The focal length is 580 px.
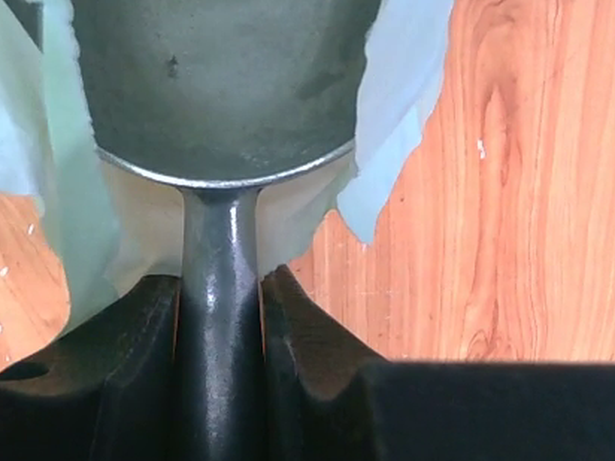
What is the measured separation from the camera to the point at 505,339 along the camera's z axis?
0.314 m

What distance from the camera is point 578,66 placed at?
0.842ft

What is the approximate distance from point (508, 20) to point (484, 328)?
151mm

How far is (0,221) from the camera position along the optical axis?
0.686 feet

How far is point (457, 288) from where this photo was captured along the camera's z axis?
0.289m

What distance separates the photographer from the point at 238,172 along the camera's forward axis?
108 mm

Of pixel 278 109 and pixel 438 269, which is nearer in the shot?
pixel 278 109

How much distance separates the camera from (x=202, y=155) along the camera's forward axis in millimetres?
115

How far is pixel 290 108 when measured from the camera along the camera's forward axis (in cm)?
12.9

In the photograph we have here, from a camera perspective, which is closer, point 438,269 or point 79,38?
point 79,38

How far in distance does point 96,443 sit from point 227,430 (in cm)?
5.1

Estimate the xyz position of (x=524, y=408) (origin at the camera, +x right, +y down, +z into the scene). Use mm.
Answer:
(12, 10, 35)

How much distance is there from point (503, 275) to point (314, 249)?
101 millimetres

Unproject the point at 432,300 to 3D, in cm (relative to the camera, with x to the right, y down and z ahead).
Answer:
(5.9, 3.3, 28.8)

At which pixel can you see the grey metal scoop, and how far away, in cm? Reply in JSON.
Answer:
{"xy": [217, 15], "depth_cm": 13.1}

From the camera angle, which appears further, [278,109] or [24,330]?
[24,330]

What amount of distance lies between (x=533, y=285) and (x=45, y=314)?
0.758 feet

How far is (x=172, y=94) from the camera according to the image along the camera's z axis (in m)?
0.126
